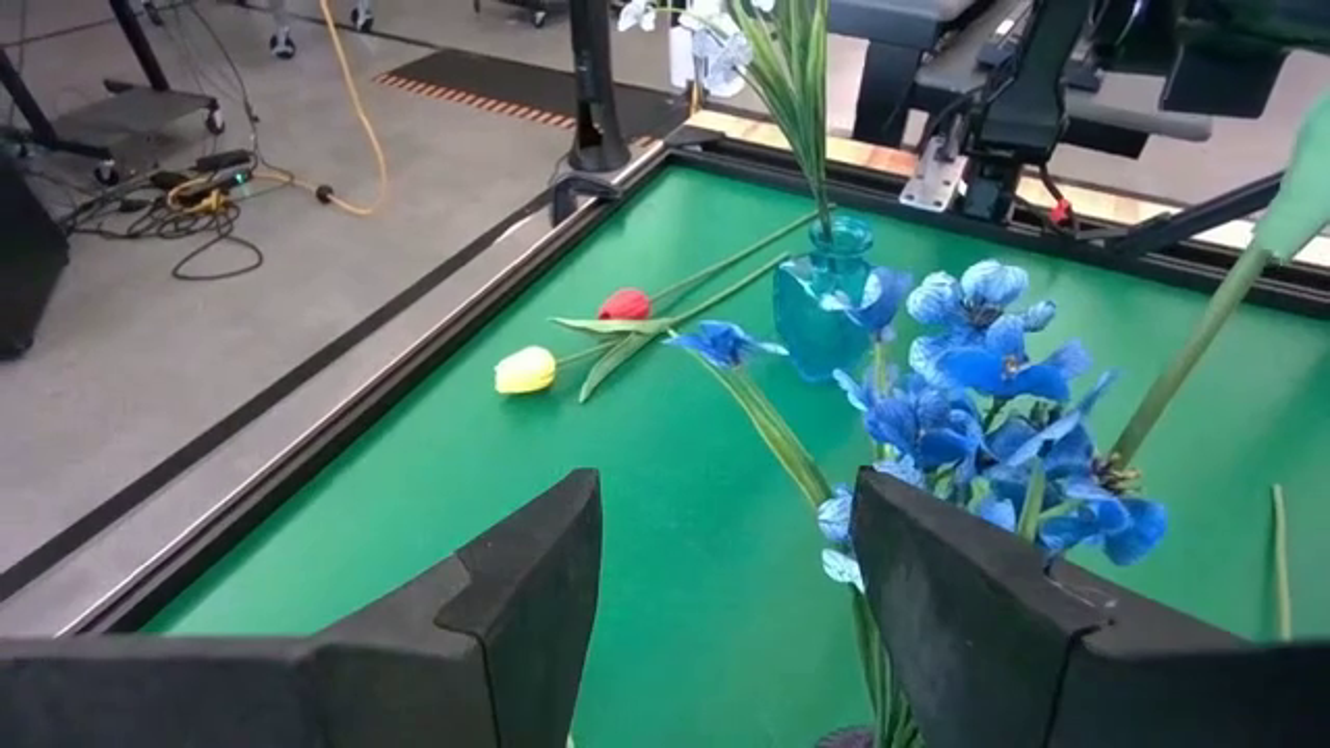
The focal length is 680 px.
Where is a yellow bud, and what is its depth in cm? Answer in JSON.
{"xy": [524, 372], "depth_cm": 51.9}
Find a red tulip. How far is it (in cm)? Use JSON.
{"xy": [626, 304], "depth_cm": 58.7}
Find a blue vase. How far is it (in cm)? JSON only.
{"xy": [819, 279], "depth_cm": 48.8}
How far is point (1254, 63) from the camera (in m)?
0.238
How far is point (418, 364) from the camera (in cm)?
54.1
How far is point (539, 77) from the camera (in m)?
3.366
